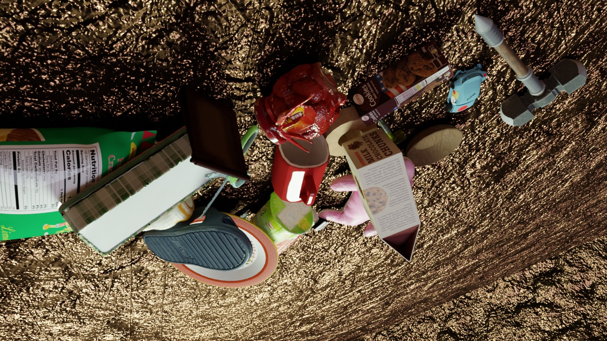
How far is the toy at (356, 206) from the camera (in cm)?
87.3
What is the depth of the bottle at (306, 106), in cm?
57.1
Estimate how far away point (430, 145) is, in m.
0.82
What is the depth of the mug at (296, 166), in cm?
69.2
